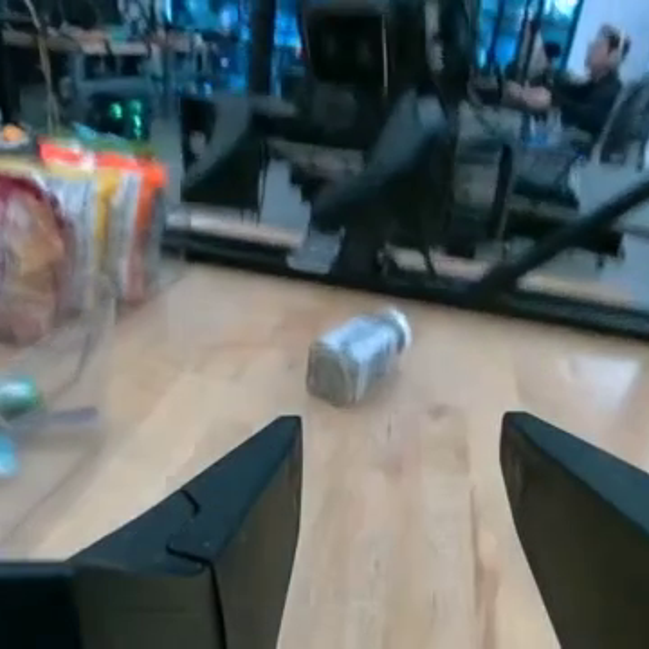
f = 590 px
**What is the separation between the fingertips and the white lid? Give it in cm. Round it. Write numbers in words.**
Forty-one centimetres

